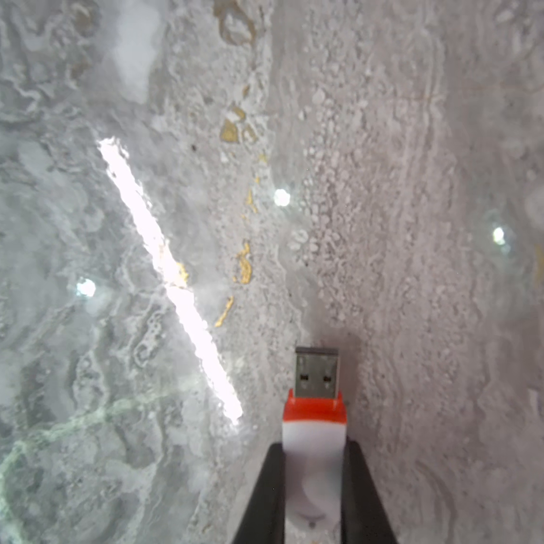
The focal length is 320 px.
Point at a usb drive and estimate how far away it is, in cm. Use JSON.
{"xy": [314, 429], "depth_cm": 8.5}
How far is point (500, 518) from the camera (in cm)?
10.1
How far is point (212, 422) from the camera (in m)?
0.10
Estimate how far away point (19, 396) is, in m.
0.10
